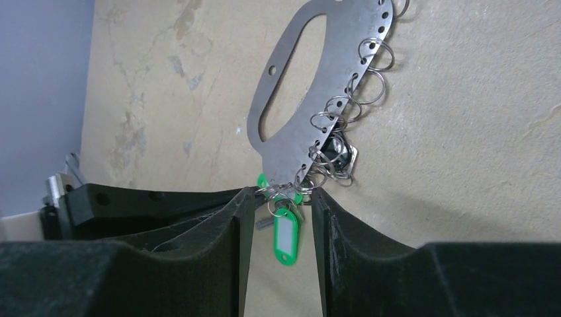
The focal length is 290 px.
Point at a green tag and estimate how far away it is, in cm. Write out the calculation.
Pixel: (285, 247)
Opposite edges: (285, 265), (286, 208)
Size in pixels = √((286 − 285)² + (265 − 208)²) = 57 px
True size ≈ 4.6 cm
Distance from the camera = focal length × true size / size in pixels = 290 × 4.6 / 57 = 23.4 cm
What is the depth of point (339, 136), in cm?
19.4
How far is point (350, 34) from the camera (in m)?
0.186
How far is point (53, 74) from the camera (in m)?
0.491
